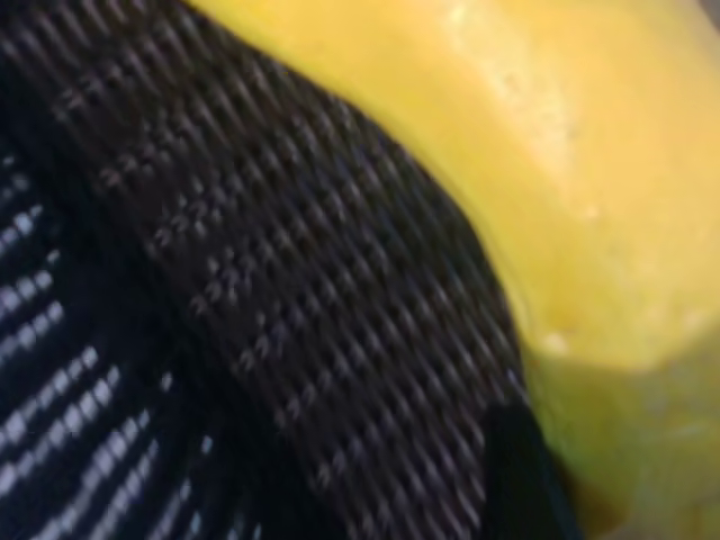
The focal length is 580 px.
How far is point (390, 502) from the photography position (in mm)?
251

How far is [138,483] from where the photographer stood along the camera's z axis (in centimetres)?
23.3

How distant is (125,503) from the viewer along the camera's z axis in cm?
23.0

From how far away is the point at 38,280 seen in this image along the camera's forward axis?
0.22m

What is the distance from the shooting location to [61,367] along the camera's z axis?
22.6 cm

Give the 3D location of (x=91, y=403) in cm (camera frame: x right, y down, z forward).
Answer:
(-10.7, 5.7, 22.9)

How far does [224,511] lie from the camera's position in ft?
0.79

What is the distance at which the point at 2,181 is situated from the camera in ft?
0.72

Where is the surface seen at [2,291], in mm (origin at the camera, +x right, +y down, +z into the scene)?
(-136, 13, 220)

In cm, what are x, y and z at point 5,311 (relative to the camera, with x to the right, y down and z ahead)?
(-13.6, 2.0, 22.1)

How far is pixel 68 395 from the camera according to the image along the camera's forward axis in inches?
8.93

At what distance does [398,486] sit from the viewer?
0.25 meters
